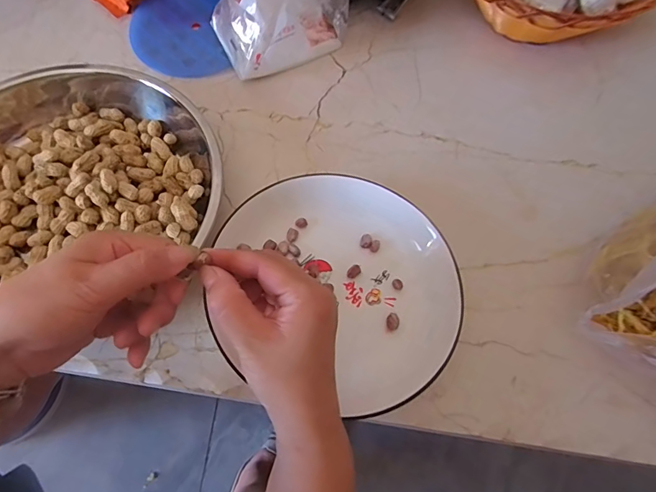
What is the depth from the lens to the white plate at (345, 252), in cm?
35.6
